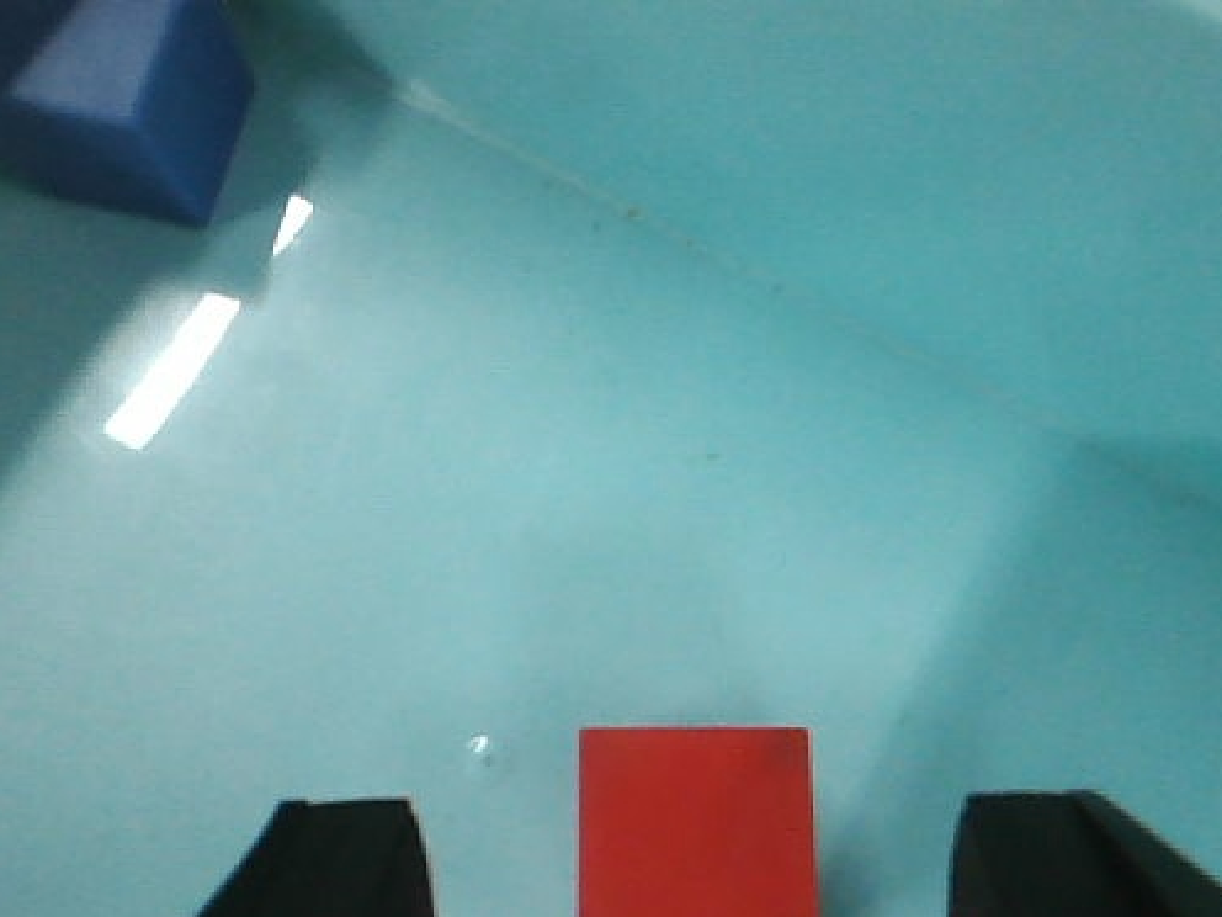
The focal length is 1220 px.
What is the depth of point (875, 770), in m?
0.23
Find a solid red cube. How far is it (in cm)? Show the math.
Location: (698, 814)
Edge pixels: (580, 847), (814, 847)
Size in pixels = 814 - 580 = 234 px
Physical size ≈ 3.6 cm
Depth = focal length × physical size / size in pixels = 1220 × 3.6 / 234 = 18.8 cm
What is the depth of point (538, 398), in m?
0.25
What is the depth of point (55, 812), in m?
0.22
